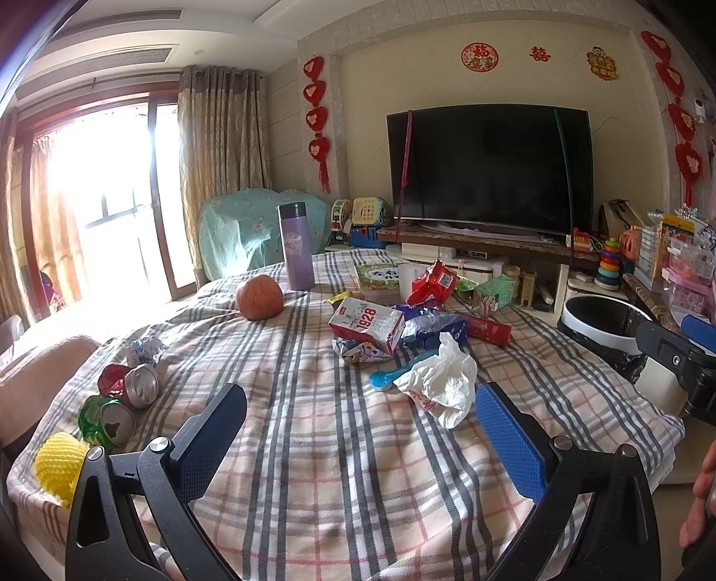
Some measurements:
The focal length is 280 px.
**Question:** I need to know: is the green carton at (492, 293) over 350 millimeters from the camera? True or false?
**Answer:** True

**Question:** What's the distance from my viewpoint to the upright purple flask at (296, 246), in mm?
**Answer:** 589

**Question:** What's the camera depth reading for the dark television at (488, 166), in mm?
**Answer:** 1236

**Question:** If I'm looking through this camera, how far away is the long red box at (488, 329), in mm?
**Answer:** 377

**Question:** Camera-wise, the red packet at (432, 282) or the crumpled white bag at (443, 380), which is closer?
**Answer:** crumpled white bag

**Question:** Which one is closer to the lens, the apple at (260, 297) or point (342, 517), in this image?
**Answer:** point (342, 517)

